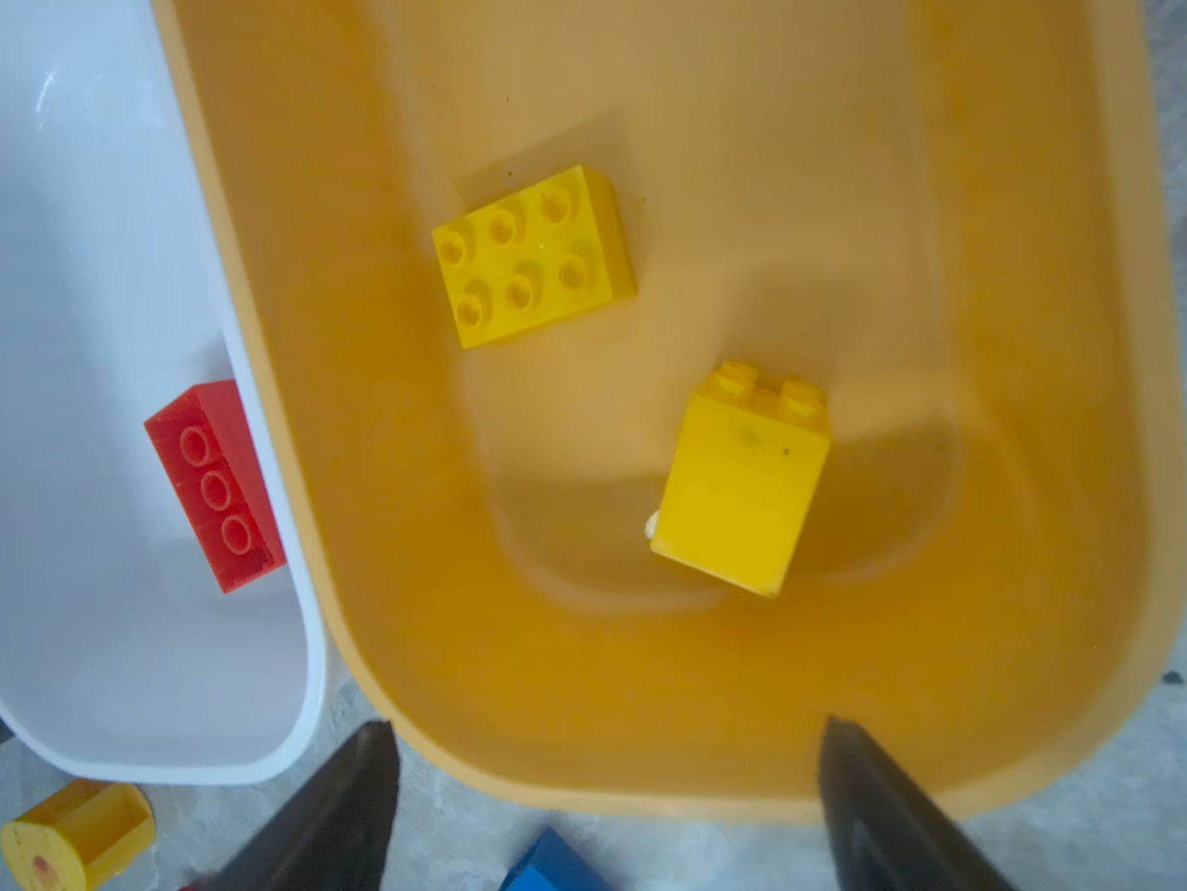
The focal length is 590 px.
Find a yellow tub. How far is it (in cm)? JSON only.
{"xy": [847, 86], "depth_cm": 13.9}
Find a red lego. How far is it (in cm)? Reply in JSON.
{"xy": [201, 435], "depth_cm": 20.1}
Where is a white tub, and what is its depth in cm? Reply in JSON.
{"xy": [10, 203], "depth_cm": 22.4}
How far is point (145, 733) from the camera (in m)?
0.192
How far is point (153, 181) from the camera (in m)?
0.215
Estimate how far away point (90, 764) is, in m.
0.185
